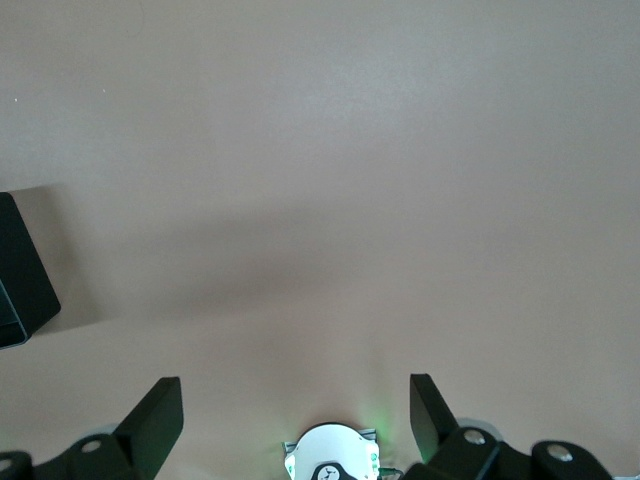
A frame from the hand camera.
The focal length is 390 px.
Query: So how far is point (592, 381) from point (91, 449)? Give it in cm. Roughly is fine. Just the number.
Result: 88
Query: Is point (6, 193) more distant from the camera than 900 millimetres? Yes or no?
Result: No
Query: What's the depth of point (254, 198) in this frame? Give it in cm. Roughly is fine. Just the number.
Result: 64
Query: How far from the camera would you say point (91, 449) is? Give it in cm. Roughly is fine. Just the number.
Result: 10
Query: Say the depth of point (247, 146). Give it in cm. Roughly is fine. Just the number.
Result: 62
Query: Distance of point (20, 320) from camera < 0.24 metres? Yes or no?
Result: No
